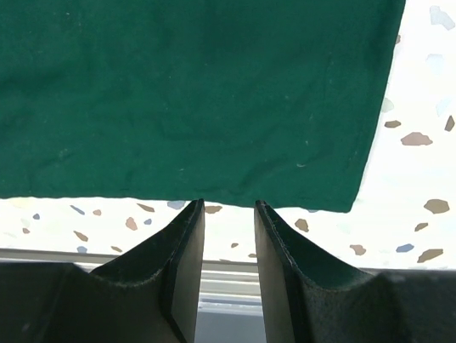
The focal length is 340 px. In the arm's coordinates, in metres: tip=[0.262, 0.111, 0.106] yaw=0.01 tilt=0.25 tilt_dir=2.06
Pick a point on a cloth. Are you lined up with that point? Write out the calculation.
Cloth: at (223, 81)
Going straight down, the gripper lands at: (246, 108)
Offset right in the image ≈ -0.015 m
Offset up in the image ≈ 0.018 m
Image right, in the arm's axes = (cos(yaw), sin(yaw)) = (cos(0.01), sin(0.01)) = (1.000, 0.010)
Image up, in the arm's axes = (-sin(yaw), cos(yaw)) = (-0.010, 1.000)
Move = offset right × image right + offset up × image up = -0.015 × (1.000, 0.010) + 0.018 × (-0.010, 1.000) = (-0.015, 0.018) m
Target = tip + move = (0.262, 0.111) + (-0.015, 0.018) = (0.247, 0.129) m
Distance to move = √((-0.015)² + 0.018²) = 0.023 m
Lined up (within 0.02 m)? 0.023 ≥ 0.02, so no
